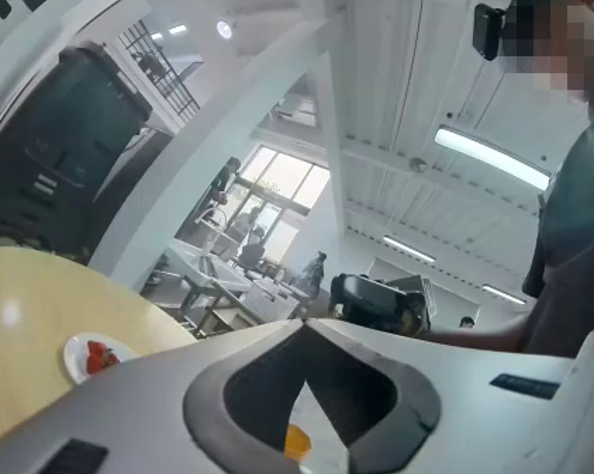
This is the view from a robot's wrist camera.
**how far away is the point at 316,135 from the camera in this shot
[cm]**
Roughly 567.6 cm from the viewpoint.

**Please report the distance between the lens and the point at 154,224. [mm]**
836 mm from the camera.

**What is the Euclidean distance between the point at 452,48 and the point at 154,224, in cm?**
Somewhere around 211.7 cm.

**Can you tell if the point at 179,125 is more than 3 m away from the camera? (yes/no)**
yes

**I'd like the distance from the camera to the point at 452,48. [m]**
The depth is 0.915 m.

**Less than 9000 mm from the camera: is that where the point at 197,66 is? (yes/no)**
yes

